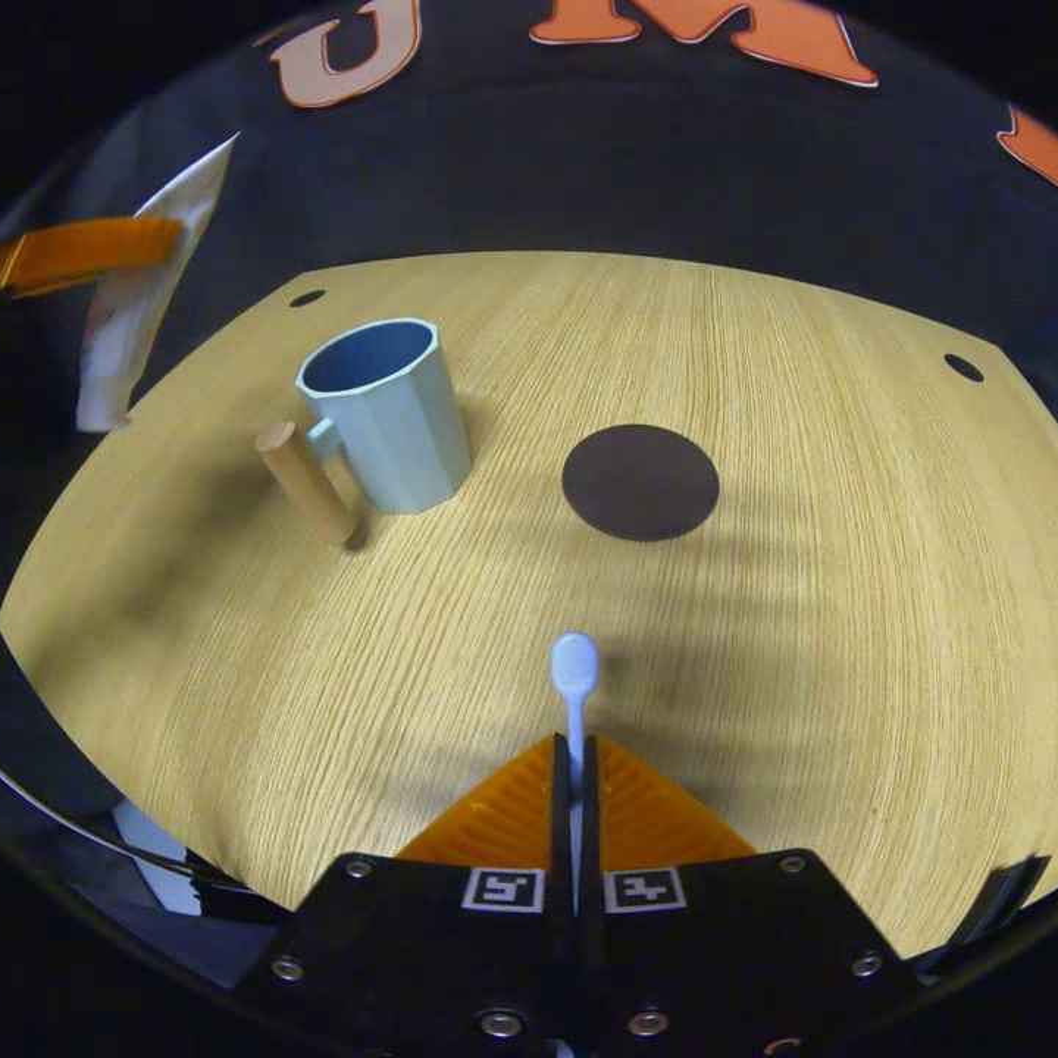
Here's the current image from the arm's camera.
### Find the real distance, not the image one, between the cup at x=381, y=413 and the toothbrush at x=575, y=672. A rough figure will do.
about 15 centimetres

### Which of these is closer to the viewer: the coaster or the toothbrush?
the toothbrush

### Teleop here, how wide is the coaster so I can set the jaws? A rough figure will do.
about 9 centimetres

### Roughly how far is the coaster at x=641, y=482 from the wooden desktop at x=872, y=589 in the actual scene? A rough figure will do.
about 14 centimetres

